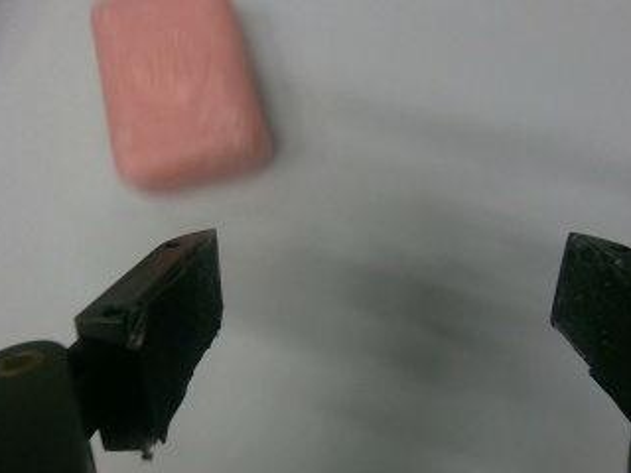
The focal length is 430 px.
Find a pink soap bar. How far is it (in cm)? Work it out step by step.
Position in the image: (186, 123)
Edges: (105, 100), (251, 75)
Size in pixels = √((251 - 105)² + (100 - 75)²) = 148 px
Actual size ≈ 5.3 cm
Depth = focal length · actual size / size in pixels = 430 · 5.3 / 148 = 15.4 cm
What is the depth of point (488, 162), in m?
0.171
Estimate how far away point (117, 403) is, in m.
0.067
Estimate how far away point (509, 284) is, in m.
0.160
